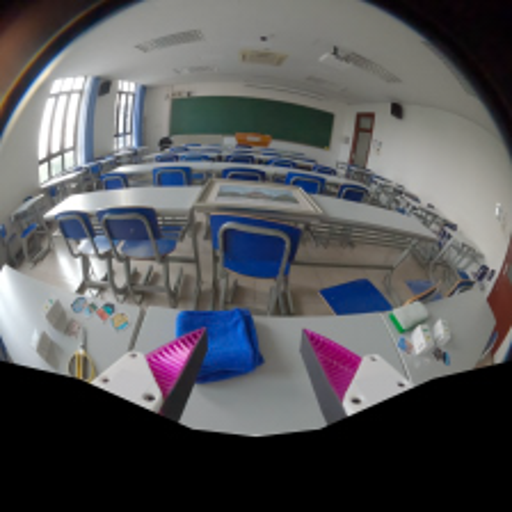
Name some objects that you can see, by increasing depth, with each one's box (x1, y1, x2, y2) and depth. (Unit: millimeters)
1. blue towel: [176, 309, 265, 384], 368 mm
2. blue chair: [210, 213, 302, 315], 859 mm
3. blue chair: [96, 208, 183, 309], 875 mm
4. framed landscape picture: [194, 178, 322, 215], 1059 mm
5. blue chair: [101, 174, 128, 190], 1443 mm
6. blue chair: [222, 167, 265, 181], 1579 mm
7. blue chair: [153, 167, 192, 187], 1630 mm
8. blue chair: [286, 171, 327, 194], 1765 mm
9. blue chair: [336, 185, 368, 203], 1830 mm
10. blue curtain: [133, 85, 146, 146], 4147 mm
11. orange wooden podium: [235, 133, 272, 146], 4780 mm
12. green chalkboard: [171, 96, 334, 149], 4967 mm
13. brown door: [350, 112, 375, 169], 5045 mm

